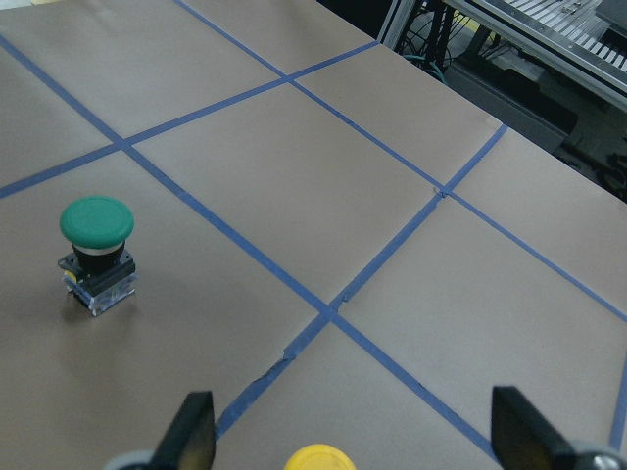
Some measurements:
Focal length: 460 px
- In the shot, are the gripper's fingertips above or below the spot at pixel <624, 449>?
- In the shot, the gripper's fingertips are above the spot at pixel <624, 449>.
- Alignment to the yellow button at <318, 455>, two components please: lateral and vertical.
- Jog 1.1 cm left and 4.8 cm down.
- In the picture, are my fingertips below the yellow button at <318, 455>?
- No.
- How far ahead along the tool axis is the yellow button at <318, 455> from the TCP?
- Something like 4.4 cm.
